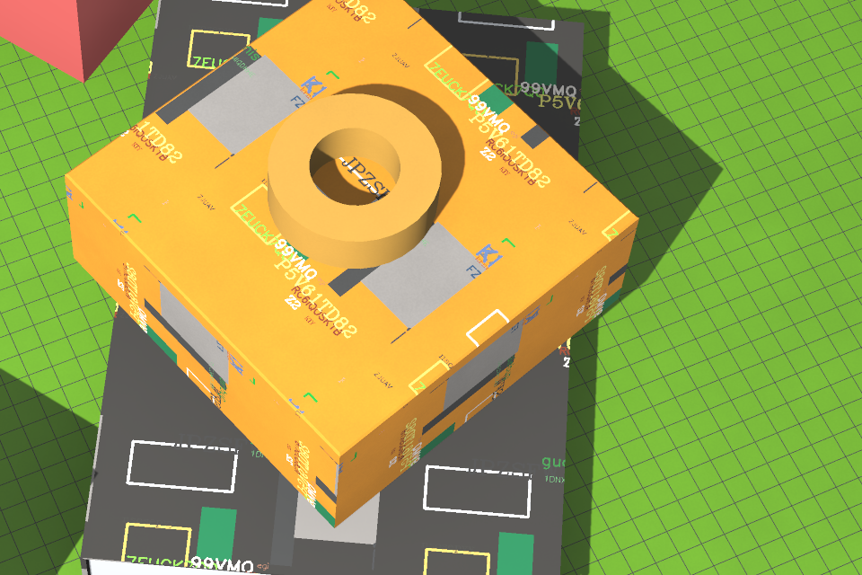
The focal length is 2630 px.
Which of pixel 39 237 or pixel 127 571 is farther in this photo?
pixel 39 237

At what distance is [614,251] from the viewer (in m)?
0.947

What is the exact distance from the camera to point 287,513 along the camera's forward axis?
94.1 cm

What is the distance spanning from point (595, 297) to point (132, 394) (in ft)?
0.570

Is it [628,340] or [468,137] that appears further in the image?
[628,340]

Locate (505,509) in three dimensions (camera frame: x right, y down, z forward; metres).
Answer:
(0.027, 0.080, 0.947)

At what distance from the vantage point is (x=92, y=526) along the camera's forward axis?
93.4 centimetres

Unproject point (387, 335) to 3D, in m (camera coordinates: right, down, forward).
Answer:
(-0.015, 0.017, 0.910)

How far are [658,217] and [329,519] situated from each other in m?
0.199

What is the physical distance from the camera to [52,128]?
1047 mm

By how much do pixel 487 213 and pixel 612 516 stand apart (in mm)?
129

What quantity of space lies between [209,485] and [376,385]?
0.276 feet

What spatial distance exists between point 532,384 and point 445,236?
76 mm

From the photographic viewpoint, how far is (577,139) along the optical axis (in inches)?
40.41

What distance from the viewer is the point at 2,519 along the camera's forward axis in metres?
0.964

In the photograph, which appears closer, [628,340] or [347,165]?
[347,165]

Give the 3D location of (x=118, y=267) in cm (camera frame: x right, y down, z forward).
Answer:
(-11.3, -0.7, 95.1)

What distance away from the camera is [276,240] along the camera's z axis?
92.6 centimetres

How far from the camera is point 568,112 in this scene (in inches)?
40.64

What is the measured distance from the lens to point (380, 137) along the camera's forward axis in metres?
0.928

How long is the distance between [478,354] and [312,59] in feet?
0.430
